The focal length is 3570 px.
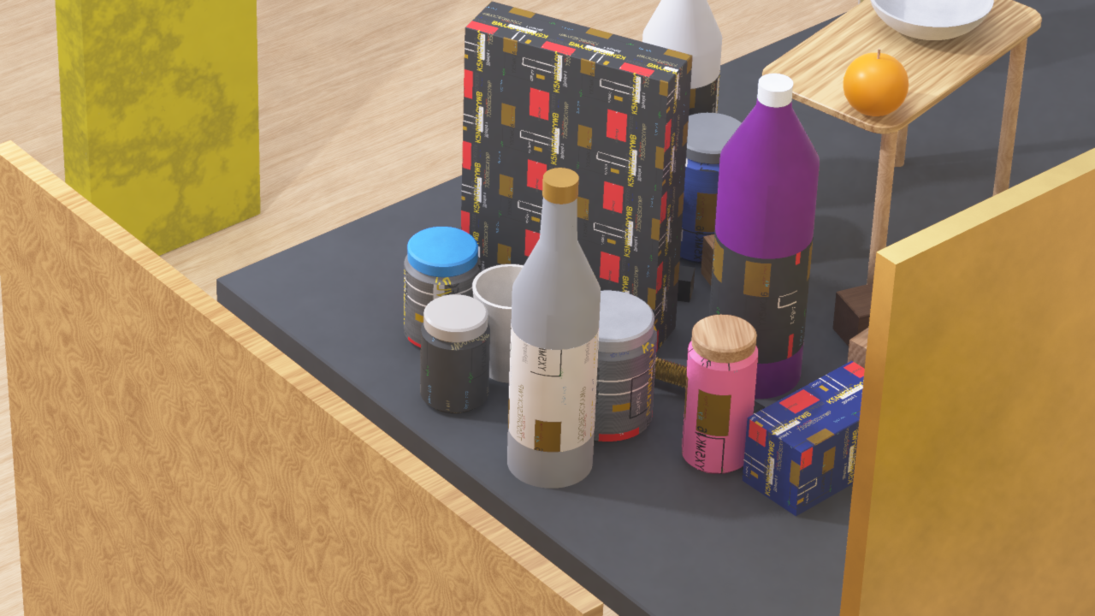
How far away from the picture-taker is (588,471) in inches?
124.11

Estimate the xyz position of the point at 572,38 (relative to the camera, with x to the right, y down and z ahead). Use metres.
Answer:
(0.023, -0.240, 3.185)

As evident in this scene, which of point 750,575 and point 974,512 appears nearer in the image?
point 974,512

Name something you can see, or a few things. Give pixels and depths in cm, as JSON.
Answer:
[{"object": "box", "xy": [584, 127], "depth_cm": 319.6}, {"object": "jar", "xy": [455, 354], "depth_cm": 317.6}]

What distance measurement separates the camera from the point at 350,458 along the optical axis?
9.295 ft

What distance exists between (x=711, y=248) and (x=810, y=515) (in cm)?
36.2

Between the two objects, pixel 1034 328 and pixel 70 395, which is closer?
pixel 1034 328

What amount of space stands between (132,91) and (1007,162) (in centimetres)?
144.6

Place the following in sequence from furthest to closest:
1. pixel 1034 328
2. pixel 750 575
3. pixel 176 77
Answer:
1. pixel 176 77
2. pixel 750 575
3. pixel 1034 328

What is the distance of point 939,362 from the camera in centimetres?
265.9

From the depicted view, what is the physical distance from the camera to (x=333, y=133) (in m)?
4.981

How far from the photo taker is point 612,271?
3269 millimetres

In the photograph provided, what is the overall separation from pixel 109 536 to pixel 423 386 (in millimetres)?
316

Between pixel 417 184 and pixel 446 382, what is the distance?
170.6 centimetres

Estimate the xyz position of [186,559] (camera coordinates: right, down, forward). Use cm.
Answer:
(-31.7, 22.1, 312.7)

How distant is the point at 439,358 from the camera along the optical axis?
10.443 ft

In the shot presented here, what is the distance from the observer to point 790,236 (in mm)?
3156

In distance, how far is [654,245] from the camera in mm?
3231
